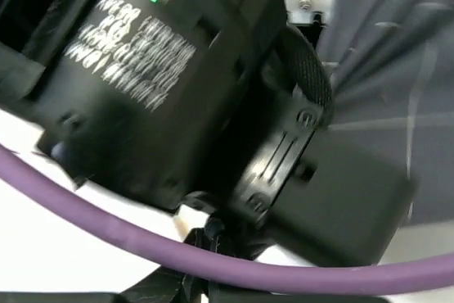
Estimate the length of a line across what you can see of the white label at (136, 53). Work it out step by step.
Real span ≈ 2.4 cm
Opposite edges: (91, 24), (177, 80)
Apparent span = √((177 − 91)² + (80 − 24)²) = 103 px
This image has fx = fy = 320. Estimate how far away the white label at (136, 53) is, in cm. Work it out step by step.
Depth = focal length × real span ÷ apparent span = 320 × 2.4 ÷ 103 = 7.5 cm
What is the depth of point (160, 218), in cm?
44.9
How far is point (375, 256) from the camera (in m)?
0.113
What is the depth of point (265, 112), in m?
0.123
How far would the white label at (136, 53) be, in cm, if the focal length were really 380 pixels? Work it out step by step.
Depth = focal length × real span ÷ apparent span = 380 × 2.4 ÷ 103 = 8.9 cm
